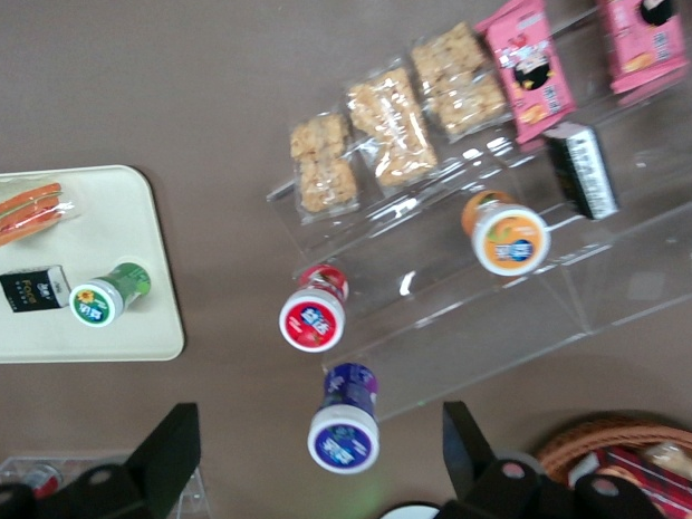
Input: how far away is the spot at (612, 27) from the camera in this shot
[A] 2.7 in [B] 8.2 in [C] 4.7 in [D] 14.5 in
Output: D
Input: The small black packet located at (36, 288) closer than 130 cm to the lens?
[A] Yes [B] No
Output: A
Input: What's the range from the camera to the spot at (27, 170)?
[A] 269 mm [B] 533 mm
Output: B
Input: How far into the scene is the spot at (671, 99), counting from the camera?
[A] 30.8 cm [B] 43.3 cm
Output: B
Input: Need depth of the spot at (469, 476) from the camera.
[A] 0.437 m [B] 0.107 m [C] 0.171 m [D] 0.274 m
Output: B
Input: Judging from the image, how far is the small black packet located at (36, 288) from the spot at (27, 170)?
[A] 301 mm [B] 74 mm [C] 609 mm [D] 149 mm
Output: D
